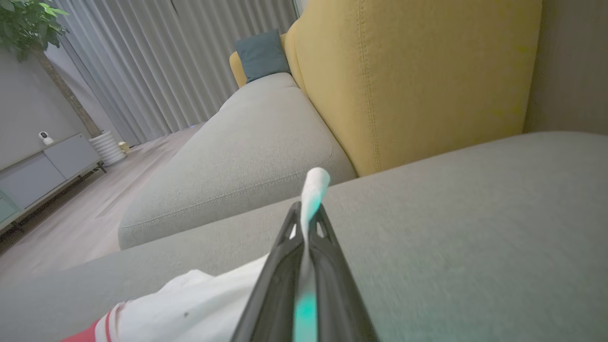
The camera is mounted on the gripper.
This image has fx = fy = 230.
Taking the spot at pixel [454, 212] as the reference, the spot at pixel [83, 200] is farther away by 5.8 feet.
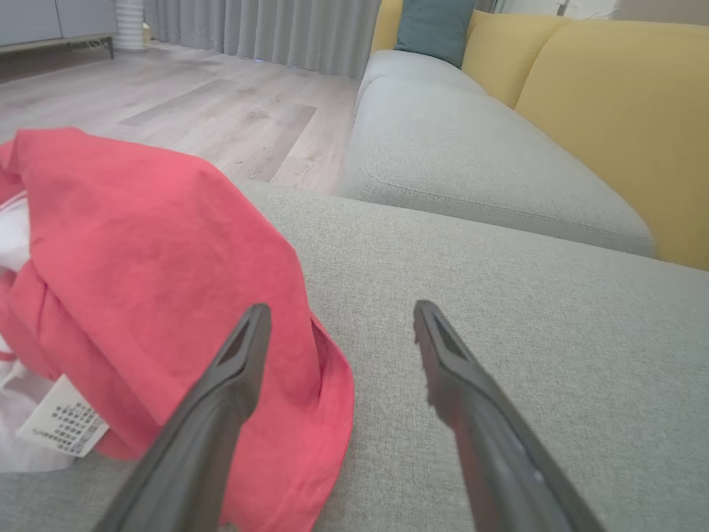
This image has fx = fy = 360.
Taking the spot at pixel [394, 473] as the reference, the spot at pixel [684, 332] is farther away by 0.4 feet.
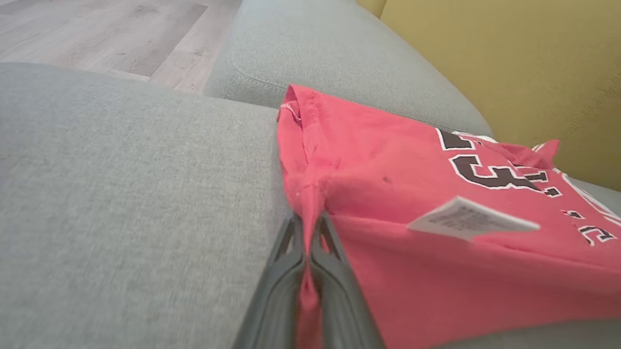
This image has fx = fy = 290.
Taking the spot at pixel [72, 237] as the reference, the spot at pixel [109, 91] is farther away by 0.4 feet.
